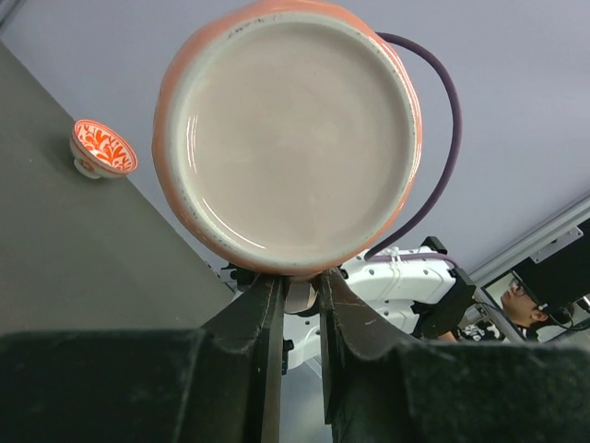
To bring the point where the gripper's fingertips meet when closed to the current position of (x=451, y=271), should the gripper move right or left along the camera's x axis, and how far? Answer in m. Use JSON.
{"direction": "right", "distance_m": 0.194}

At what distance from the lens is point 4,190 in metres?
0.465

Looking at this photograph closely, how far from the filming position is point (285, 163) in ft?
0.341

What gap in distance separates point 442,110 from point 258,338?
28.20 inches

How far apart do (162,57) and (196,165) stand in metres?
0.711

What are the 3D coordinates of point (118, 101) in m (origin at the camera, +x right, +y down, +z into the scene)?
(-0.370, -0.245, 0.729)

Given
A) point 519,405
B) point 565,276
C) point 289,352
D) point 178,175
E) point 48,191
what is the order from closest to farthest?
point 519,405, point 178,175, point 289,352, point 48,191, point 565,276

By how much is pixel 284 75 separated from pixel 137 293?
0.521m

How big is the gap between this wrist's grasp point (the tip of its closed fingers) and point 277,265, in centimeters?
3.9

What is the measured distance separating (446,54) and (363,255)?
1.493 feet

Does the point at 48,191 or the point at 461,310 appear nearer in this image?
the point at 461,310

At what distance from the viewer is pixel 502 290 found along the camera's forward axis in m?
0.857

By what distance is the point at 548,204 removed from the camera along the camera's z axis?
708mm

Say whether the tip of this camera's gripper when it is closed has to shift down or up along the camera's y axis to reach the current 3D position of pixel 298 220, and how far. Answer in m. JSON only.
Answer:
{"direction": "up", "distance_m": 0.020}

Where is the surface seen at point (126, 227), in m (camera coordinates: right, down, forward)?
(-0.296, 0.009, 0.614)

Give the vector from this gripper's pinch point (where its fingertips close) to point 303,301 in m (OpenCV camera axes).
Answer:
(0.001, 0.011, -0.011)

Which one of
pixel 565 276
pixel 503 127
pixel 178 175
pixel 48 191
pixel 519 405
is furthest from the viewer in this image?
pixel 565 276

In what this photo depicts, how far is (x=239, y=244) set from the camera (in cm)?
10.7

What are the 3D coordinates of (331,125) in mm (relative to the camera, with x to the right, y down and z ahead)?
(9, -28, 103)

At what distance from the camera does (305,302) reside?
13.9 centimetres

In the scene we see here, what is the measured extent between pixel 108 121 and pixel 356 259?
62.0cm

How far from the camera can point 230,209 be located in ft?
0.346

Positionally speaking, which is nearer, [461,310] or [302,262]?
[302,262]

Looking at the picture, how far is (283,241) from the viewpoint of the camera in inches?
4.33

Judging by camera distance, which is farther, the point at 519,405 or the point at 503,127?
the point at 503,127

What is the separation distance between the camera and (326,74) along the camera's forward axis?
99 millimetres

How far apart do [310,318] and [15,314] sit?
13.07 inches
